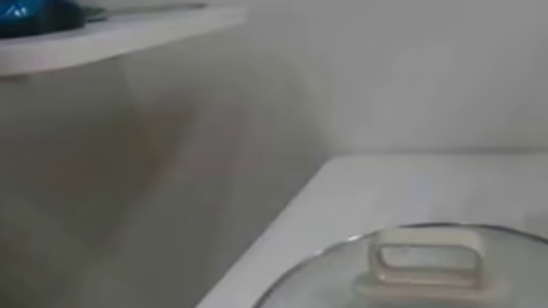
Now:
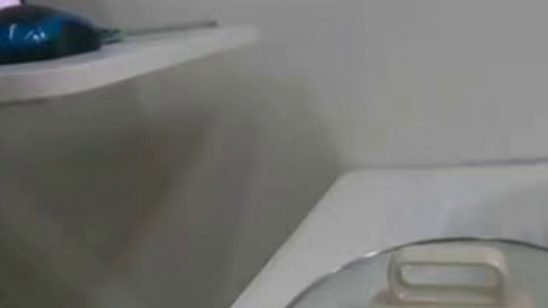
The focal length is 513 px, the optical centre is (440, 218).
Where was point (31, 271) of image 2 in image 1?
[15, 252]
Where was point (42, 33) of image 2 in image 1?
[23, 9]
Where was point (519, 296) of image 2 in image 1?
[497, 279]
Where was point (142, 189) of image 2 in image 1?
[128, 170]
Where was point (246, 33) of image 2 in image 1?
[233, 14]
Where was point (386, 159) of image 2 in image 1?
[374, 145]
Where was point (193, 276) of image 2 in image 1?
[179, 258]
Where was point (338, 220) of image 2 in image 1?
[324, 204]
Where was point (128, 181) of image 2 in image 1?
[113, 162]
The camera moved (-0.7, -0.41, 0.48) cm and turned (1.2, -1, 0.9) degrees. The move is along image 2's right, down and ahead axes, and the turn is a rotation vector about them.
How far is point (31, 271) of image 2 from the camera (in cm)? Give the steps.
Match in image 1: (15, 252)
Lens distortion: too large to triangulate
Depth: about 89.0 cm
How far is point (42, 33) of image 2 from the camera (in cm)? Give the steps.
Match in image 1: (23, 9)
Lens distortion: too large to triangulate
Depth: about 36.5 cm
